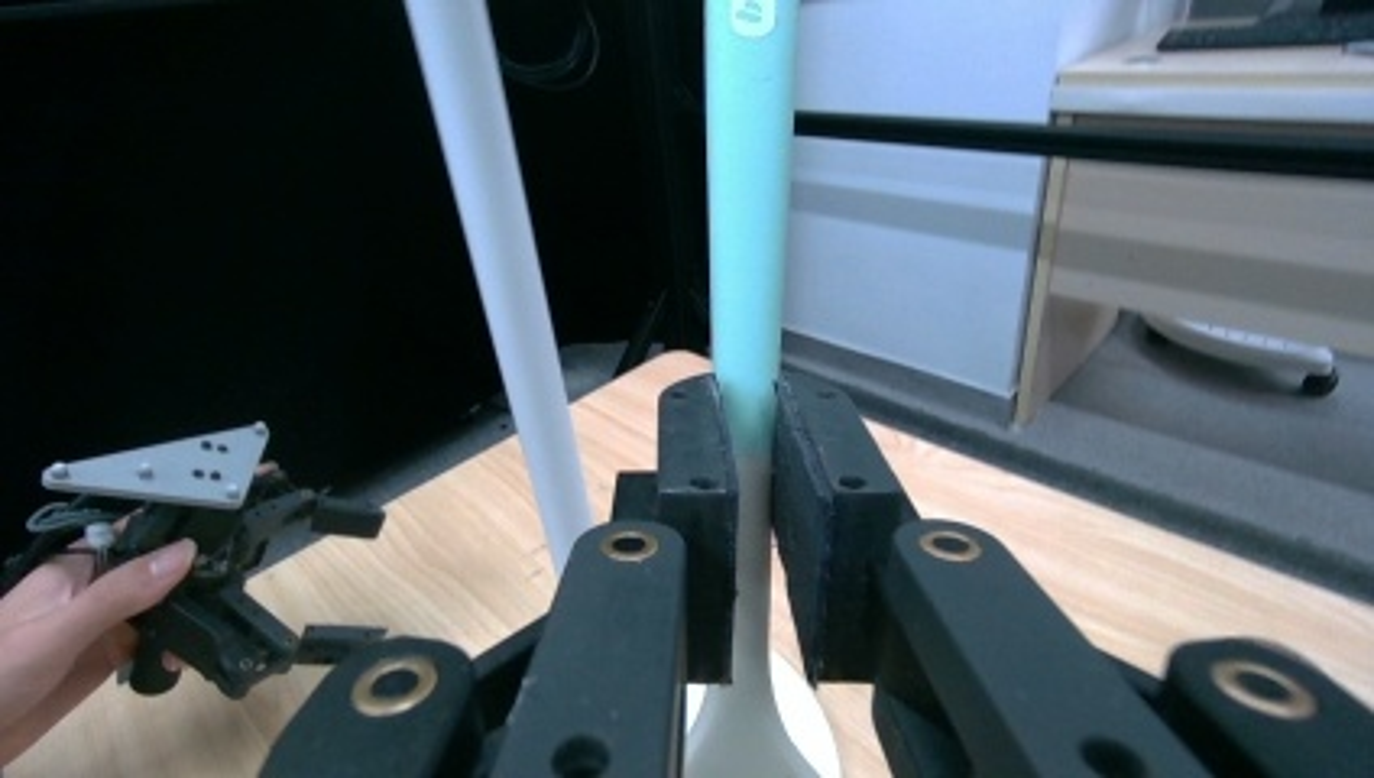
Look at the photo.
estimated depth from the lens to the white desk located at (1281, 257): 113.7 cm
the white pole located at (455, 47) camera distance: 17.1 cm
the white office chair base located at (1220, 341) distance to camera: 159.2 cm
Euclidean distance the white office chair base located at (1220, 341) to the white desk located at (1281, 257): 52.9 cm
